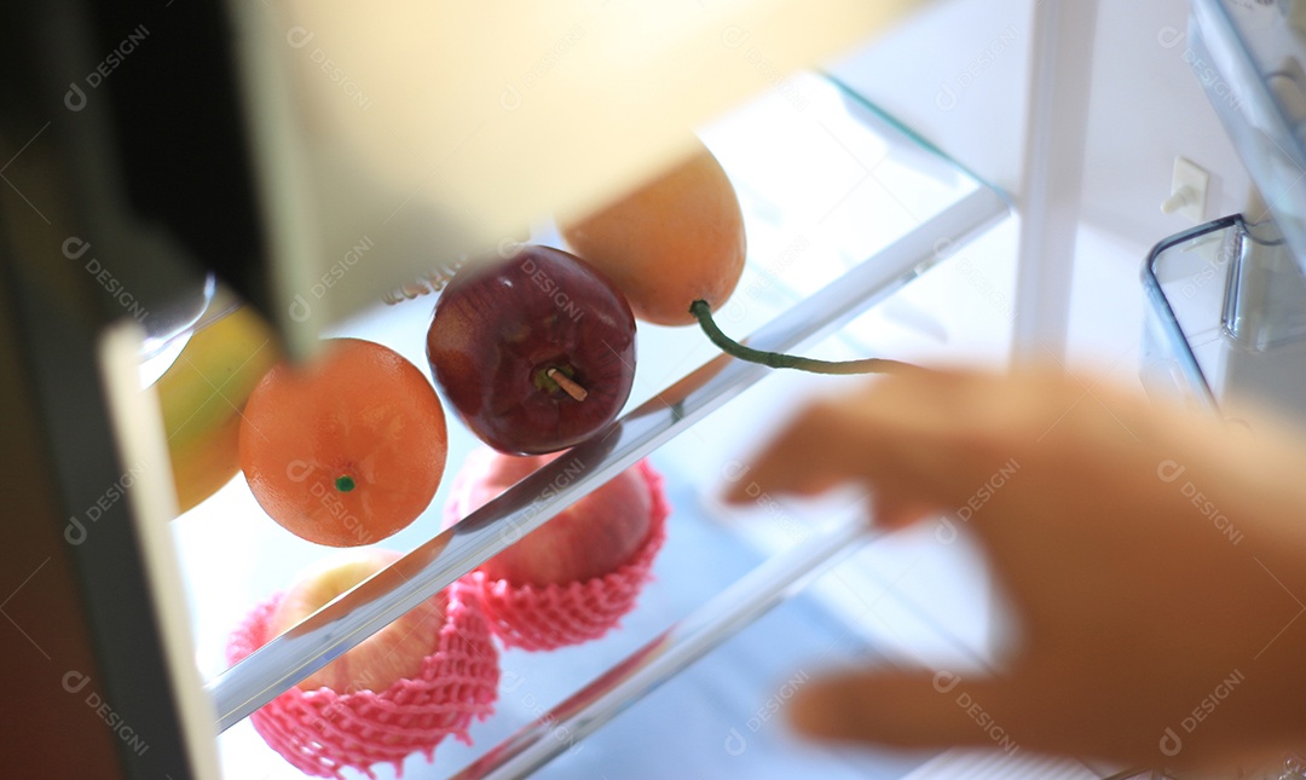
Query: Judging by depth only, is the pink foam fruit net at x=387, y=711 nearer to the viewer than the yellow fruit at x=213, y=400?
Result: nope
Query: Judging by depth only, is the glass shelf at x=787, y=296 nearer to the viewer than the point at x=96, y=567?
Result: nope
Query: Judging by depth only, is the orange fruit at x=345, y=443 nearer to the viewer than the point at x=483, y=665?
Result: yep
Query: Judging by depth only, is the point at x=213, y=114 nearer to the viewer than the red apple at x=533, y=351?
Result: yep
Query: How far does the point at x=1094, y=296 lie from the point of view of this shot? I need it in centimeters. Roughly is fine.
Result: around 90 cm
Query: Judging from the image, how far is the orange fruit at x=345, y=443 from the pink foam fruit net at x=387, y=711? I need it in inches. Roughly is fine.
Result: around 6 in
